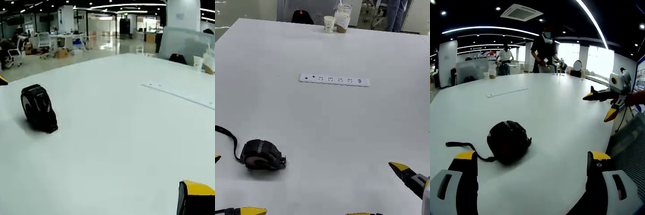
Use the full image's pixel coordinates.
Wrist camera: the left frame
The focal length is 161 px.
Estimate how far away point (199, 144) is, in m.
0.259
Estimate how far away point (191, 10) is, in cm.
339.7
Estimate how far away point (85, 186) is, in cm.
20.5
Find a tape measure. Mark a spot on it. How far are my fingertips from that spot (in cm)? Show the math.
Where the fingertips would meet: at (92, 176), depth ≈ 12.5 cm
Tape measure: at (39, 110), depth ≈ 31.2 cm
Ahead = object depth - fingertip depth = 31.2 - 12.5 = 18.7 cm
Right of the fingertips ≈ -10.0 cm
Down from the fingertips ≈ -4.8 cm
Total distance = sqrt(ahead^2 + right^2 + down^2) = sqrt(18.7^2 + (-10.0)^2 + (-4.8)^2) = 21.7 cm
